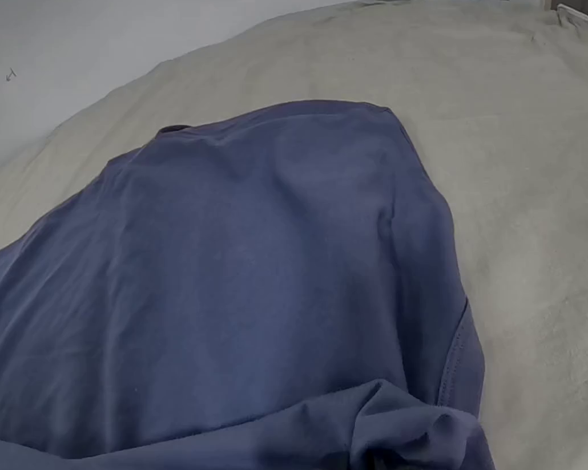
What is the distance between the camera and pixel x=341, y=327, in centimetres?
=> 12.7 cm
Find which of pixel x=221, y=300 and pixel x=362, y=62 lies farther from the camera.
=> pixel x=362, y=62
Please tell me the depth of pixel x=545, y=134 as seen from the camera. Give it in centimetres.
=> 18.7 cm
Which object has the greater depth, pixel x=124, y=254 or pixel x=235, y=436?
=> pixel x=124, y=254
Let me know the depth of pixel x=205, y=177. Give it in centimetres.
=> 21.1 cm
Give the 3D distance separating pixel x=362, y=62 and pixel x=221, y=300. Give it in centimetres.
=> 30.6 cm
